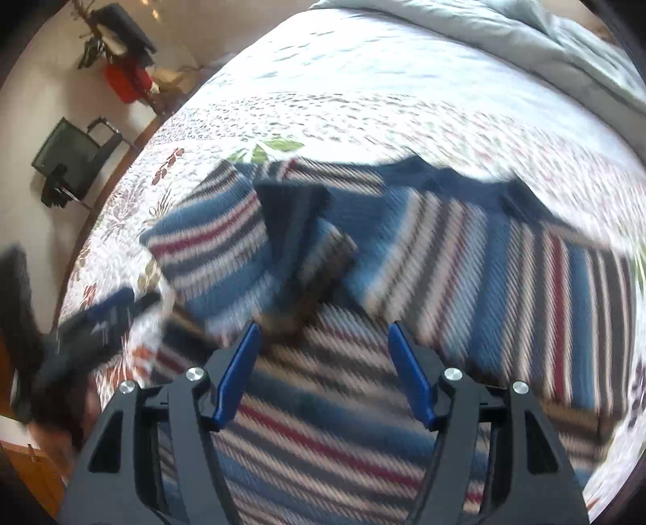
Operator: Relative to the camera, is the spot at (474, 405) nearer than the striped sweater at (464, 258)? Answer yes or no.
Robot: yes
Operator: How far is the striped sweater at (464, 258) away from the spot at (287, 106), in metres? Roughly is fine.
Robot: That's roughly 0.38 m.
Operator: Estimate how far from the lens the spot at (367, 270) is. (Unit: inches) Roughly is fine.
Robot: About 8 in from the camera.
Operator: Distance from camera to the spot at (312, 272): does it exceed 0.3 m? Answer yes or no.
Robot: no
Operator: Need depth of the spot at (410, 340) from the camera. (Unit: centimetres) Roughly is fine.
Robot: The depth is 10 cm.
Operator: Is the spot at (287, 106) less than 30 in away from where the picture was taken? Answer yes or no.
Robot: yes
